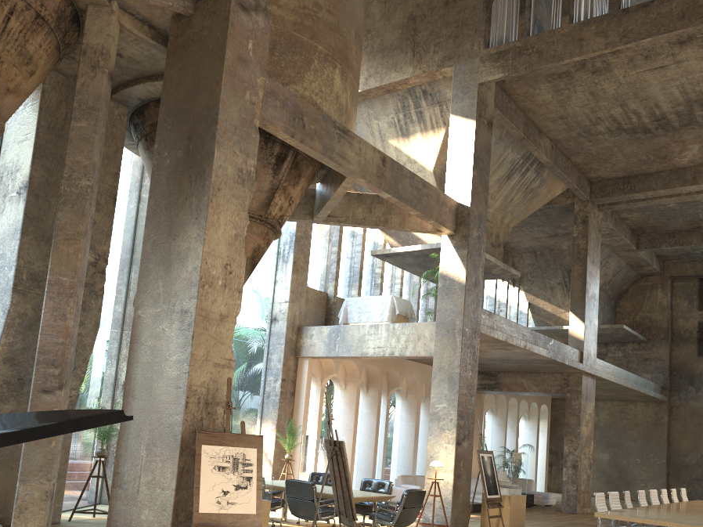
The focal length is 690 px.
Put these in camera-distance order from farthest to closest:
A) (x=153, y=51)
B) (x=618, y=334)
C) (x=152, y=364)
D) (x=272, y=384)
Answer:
(x=618, y=334) > (x=272, y=384) > (x=153, y=51) > (x=152, y=364)

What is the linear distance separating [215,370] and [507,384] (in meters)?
14.2

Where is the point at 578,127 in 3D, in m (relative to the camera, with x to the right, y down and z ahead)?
(5.46, -3.24, 16.91)

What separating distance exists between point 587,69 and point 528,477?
16748 mm

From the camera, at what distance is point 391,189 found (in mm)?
11932

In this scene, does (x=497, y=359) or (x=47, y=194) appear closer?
(x=47, y=194)

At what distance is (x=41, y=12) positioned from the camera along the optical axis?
813 cm

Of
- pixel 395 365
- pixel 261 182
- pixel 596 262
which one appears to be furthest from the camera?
pixel 596 262

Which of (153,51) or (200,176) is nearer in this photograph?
(200,176)

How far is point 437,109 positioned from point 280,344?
20.7 feet

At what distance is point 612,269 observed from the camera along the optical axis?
2555 centimetres

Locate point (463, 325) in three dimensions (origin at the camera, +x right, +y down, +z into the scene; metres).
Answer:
(2.13, 1.18, 13.06)

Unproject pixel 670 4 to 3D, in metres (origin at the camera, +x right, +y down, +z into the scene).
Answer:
(5.44, -4.38, 12.22)

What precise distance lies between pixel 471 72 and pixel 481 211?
9.29 feet

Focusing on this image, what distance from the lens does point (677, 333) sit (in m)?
26.3

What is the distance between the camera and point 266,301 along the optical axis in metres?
57.6

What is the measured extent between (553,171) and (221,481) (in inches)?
554

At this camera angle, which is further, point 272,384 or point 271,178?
point 272,384

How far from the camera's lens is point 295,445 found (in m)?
15.5

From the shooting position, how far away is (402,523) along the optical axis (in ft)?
32.3

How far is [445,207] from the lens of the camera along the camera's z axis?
13.4 meters

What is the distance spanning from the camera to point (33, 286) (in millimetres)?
9511

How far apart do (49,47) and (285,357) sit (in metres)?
8.81
